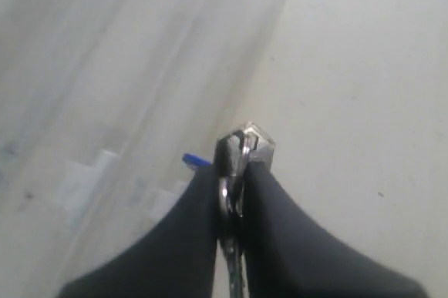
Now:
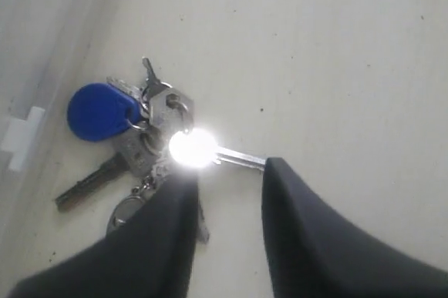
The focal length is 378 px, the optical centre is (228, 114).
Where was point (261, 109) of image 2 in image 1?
[381, 193]
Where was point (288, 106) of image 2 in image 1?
[410, 192]
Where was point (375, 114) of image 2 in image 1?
out of view
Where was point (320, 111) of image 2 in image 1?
[445, 200]
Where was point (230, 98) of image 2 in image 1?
[349, 180]
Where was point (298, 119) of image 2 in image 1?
[421, 207]
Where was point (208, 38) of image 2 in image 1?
[326, 120]
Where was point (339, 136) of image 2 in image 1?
out of view
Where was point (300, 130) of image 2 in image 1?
[424, 218]
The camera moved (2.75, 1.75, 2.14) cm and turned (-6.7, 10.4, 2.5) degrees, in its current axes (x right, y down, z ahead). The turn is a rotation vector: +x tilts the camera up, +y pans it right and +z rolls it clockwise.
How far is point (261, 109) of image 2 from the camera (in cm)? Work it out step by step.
Match in image 1: (381, 193)
Lens distortion: small
Without the rotation = (381, 193) rotated by (6.7, -10.4, -2.5) degrees = (306, 140)
Parallax in x = 306 − 261 = 45 px
Pixels from centre = 306 − 228 = 78 px
Depth = (focal length × move right − pixels from centre × move ahead) / parallax = (378 × 2.75 − 78 × 2.14) / 45 = (1039.5 − 166.92) / 45 = 872.58 / 45 = 19.4 cm
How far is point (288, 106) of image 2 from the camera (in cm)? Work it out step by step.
Match in image 1: (410, 192)
Lens distortion: small
Without the rotation = (410, 192) rotated by (6.7, -10.4, -2.5) degrees = (331, 137)
Parallax in x = 331 − 288 = 43 px
Pixels from centre = 331 − 228 = 103 px
Depth = (focal length × move right − pixels from centre × move ahead) / parallax = (378 × 2.75 − 103 × 2.14) / 43 = (1039.5 − 220.42) / 43 = 819.08 / 43 = 19.0 cm
